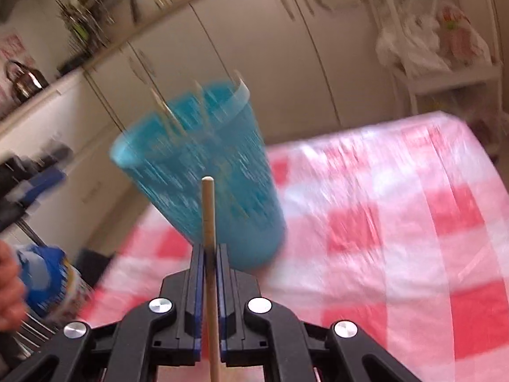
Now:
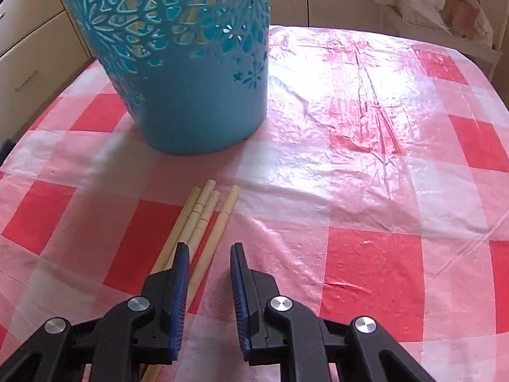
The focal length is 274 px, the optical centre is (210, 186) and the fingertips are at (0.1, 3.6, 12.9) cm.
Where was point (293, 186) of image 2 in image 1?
[301, 286]
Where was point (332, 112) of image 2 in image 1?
[330, 225]
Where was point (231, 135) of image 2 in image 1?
[259, 257]
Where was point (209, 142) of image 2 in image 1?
[245, 263]
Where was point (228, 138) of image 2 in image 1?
[257, 259]
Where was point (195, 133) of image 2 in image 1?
[235, 258]
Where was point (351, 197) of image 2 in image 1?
[338, 287]
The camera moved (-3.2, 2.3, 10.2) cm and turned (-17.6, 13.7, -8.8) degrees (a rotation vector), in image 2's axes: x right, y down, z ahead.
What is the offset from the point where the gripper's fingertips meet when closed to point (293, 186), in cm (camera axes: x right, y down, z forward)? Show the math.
Same point in image 1: (301, 286)
Lens distortion: too large to triangulate
Depth by eye ≈ 15.0 cm
Right of the camera ≈ 4.7 cm
Down from the camera ≈ 0.1 cm
Offset = (right, down, depth) - fingertips = (4.7, 0.1, 15.0) - (0.1, 3.6, 12.9) = (4.6, -3.5, 2.1) cm
Between the fingers? no
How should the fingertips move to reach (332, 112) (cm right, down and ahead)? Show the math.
Same point in image 1: (330, 225)
Lens distortion: large, but it has little effect on this depth
Without the rotation = (330, 225) rotated by (17.6, -13.7, 8.8) degrees = (257, 152)
Shift in x = 257 - 332 = -75 px
Pixels from centre = 257 - 210 = 47 px
Depth = (focal length * move right - pixels from centre * move ahead) / shift = (274 * (-3.2) - 47 * 10.2) / (-75) = (-876.8 - 479.4) / (-75) = -1356.2 / (-75) = 18.1 cm
Right of the camera ≈ 8.9 cm
Down from the camera ≈ -5.4 cm
Offset = (right, down, depth) - fingertips = (8.9, -5.4, 18.1) - (0.1, 3.6, 12.9) = (8.8, -9.0, 5.2) cm
Between the fingers? no
